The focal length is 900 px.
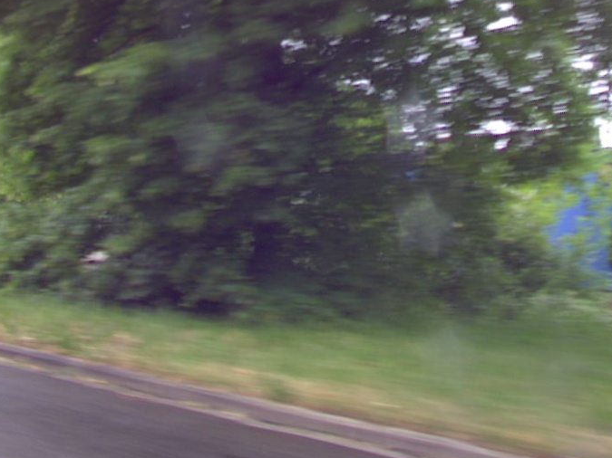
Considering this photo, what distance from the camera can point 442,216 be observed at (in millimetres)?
11111

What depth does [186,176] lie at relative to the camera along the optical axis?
8.92 m

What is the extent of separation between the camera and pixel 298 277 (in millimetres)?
9306

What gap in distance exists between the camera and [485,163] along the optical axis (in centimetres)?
1289

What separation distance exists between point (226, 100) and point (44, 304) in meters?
3.78

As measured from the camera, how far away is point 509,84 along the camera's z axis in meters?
15.0

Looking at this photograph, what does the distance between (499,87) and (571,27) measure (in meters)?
2.53

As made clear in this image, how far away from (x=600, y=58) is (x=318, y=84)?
11.5ft

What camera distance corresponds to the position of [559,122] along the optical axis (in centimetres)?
1439

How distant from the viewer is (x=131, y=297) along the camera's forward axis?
10.3 m

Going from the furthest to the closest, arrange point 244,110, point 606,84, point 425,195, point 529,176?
point 529,176, point 606,84, point 425,195, point 244,110

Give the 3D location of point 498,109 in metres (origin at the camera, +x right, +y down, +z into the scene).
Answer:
(3.18, -1.92, 14.98)

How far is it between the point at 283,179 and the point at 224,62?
4.18 feet

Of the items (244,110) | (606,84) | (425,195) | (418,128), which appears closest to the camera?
(244,110)

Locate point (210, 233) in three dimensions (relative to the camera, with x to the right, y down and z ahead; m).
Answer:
(-1.00, 0.04, 9.53)

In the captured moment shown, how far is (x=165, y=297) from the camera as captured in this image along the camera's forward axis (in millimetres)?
9867

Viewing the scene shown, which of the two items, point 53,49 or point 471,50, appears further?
point 471,50

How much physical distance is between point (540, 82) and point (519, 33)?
2.53 metres

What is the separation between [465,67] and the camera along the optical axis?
15.3m

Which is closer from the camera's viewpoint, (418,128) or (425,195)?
(425,195)

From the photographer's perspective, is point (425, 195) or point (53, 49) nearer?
point (425, 195)

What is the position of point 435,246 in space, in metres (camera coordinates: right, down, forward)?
(1.47, 0.19, 10.32)

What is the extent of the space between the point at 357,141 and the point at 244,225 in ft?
5.09
